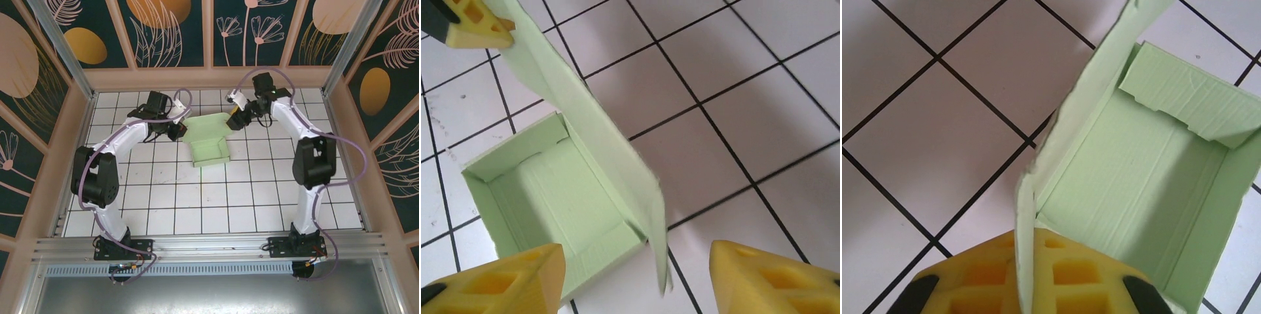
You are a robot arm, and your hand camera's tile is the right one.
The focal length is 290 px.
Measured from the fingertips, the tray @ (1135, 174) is 16.2 cm away.
